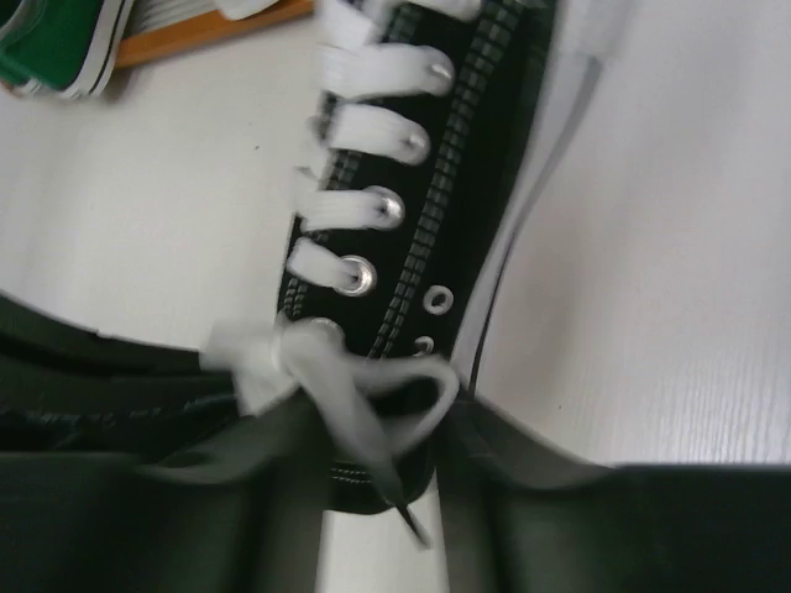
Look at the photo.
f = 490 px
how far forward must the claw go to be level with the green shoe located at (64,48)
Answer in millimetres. About 349 millimetres
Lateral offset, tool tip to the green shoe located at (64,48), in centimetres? Left by 27.8 centimetres
